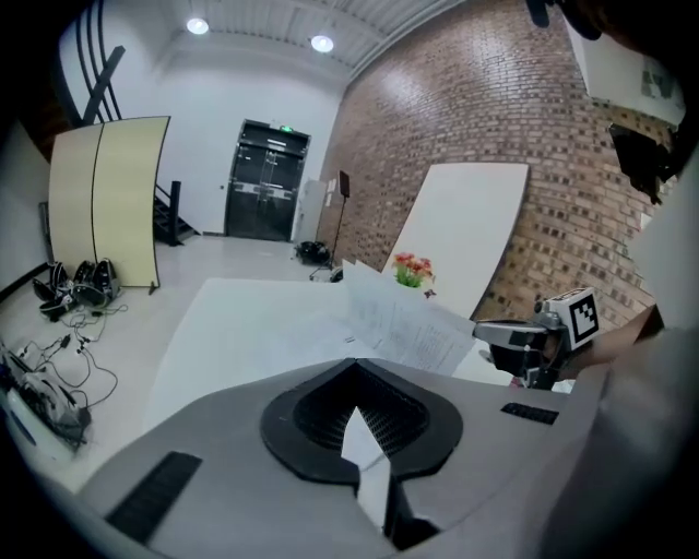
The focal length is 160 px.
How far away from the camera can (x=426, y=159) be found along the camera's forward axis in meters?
1.458

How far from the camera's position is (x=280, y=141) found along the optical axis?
363.8cm

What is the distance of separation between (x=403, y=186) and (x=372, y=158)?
99.6 cm

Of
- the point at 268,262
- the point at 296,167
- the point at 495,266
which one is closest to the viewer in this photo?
the point at 495,266

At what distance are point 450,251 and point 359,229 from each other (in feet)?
5.490

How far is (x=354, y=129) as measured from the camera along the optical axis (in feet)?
9.344

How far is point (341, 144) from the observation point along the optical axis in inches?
132.03

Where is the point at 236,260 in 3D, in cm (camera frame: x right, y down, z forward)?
(-213.5, -30.7, 266.7)

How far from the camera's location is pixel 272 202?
4297 mm

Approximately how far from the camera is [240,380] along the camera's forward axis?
195 millimetres

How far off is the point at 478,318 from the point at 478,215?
2.464 ft

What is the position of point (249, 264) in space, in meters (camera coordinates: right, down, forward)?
(-1.821, -0.217, 2.643)

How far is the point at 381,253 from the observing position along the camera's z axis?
207.2 centimetres

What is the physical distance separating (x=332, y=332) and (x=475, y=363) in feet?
1.259

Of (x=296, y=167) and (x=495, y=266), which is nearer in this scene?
(x=495, y=266)

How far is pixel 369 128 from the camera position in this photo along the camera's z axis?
93.34 inches

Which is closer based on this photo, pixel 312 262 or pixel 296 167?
pixel 312 262
